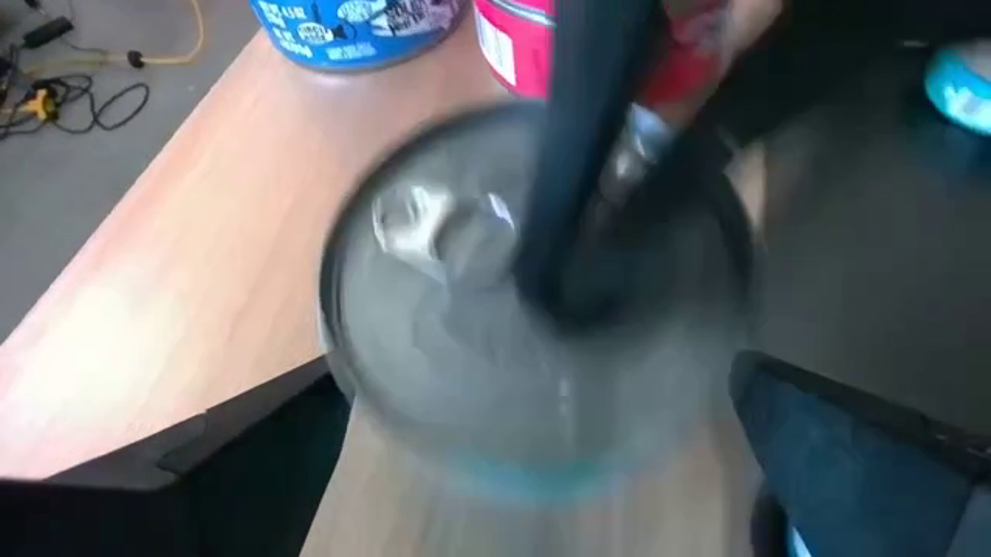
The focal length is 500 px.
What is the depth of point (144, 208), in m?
0.159
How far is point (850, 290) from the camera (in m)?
0.267
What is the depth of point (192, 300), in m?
0.139
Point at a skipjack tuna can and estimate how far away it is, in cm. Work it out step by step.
Pixel: (335, 36)
Edges: (268, 35), (446, 35)
Apparent span = 446 - 268 = 178 px
Physical span ≈ 6.5 cm
Depth = focal length × physical span / apparent span = 500 × 6.5 / 178 = 18.3 cm
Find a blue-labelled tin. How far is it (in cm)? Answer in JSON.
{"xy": [957, 79], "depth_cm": 30.8}
